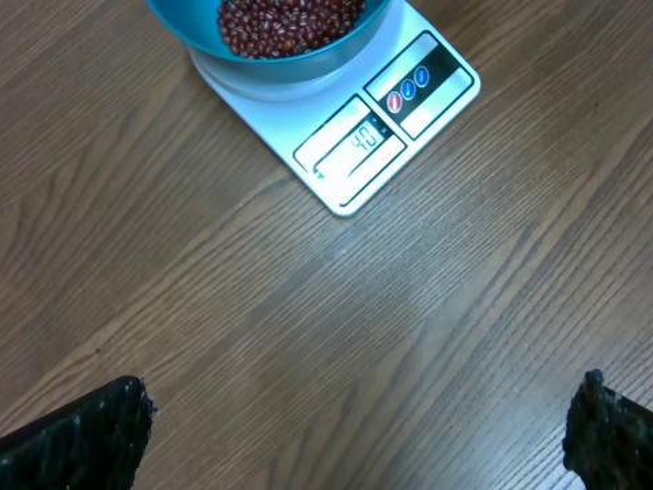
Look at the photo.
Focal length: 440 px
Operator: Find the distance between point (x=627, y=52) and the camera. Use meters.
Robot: 0.331 meters.
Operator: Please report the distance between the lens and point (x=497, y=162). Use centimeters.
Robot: 33.2 centimeters.
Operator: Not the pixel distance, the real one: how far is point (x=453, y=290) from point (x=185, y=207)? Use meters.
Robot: 0.217 meters.
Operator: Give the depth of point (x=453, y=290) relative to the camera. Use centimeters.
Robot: 32.5 centimeters.
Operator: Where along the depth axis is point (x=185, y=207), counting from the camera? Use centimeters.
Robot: 35.6 centimeters.
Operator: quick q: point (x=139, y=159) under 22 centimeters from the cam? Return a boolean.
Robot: False
